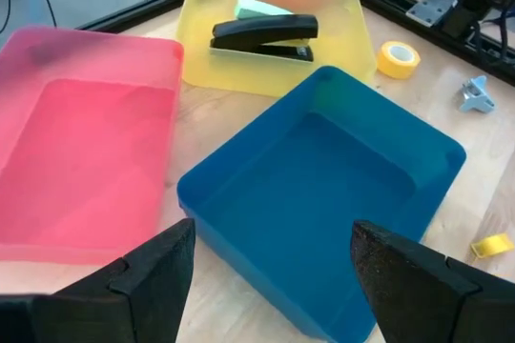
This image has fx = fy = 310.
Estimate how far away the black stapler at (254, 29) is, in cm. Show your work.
Real size ≈ 13.3 cm
Opposite edges: (216, 24), (309, 38)
Apparent size = √((309 - 216)² + (38 - 24)²) = 94 px
Depth = focal length · real size / apparent size = 310 · 13.3 / 94 = 43.9 cm
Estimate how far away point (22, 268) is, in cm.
27.2
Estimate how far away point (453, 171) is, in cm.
31.5
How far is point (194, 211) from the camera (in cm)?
25.0
